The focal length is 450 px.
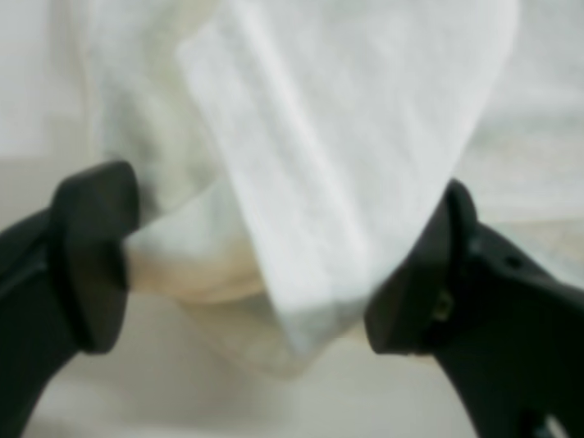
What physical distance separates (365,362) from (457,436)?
3.0 cm

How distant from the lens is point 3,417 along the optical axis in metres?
0.07

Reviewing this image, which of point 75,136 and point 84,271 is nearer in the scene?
point 84,271

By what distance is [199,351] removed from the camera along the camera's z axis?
12.8cm

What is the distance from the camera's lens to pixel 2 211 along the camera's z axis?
0.435ft

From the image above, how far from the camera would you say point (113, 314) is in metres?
0.10

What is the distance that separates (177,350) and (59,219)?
65 millimetres

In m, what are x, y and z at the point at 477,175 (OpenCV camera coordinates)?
(0.048, -0.011, 0.119)

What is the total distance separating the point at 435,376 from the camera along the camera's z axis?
121 mm

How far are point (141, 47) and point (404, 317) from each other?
90 millimetres

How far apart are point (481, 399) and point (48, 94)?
5.28 inches

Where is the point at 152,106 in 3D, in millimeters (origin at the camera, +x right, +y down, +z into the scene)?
(-36, -29, 111)

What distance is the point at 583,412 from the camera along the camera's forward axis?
6.4cm

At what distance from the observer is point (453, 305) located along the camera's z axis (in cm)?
8.6

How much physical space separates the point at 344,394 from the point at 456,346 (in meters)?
0.05

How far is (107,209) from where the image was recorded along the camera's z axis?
94 mm

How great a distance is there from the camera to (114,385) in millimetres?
133

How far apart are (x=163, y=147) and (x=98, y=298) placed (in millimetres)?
42

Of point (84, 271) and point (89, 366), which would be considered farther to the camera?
point (89, 366)

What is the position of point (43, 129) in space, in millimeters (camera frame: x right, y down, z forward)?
(-75, -27, 128)

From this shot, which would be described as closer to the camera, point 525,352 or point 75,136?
point 525,352
